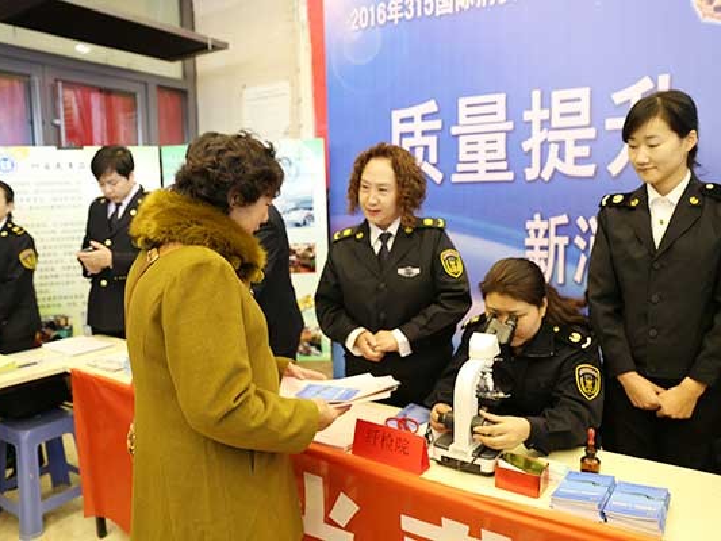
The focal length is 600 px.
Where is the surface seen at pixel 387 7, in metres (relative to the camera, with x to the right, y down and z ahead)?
(0.15, -1.44, 3.29)

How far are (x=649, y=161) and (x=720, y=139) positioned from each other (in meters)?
1.25

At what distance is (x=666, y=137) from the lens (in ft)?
5.41

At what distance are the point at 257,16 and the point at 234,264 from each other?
3923 millimetres

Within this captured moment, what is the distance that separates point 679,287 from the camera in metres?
1.69

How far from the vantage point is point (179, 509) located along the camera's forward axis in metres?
1.17

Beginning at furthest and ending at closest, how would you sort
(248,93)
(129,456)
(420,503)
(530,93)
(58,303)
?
(248,93)
(58,303)
(530,93)
(129,456)
(420,503)

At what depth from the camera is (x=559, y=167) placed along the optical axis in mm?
2967

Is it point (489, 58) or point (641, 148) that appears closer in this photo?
point (641, 148)

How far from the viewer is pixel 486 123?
3111 mm

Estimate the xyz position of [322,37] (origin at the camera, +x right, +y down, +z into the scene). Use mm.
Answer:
(-224, -1377, 3543)

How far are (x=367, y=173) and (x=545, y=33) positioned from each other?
1534mm

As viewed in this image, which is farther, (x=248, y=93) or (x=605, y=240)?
(x=248, y=93)

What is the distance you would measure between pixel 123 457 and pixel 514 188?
2181 millimetres

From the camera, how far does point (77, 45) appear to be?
4355 millimetres

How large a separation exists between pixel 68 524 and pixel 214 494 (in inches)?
70.2

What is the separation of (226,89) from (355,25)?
1821 mm

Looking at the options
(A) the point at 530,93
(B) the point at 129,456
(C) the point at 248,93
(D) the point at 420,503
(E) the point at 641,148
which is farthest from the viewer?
(C) the point at 248,93

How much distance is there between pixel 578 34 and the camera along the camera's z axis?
2.85 meters

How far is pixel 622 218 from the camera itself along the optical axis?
5.86ft

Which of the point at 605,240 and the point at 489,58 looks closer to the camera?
the point at 605,240

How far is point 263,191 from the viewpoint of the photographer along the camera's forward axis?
1.19 meters

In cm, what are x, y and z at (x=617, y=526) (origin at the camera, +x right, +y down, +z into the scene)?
(48, 48, 114)
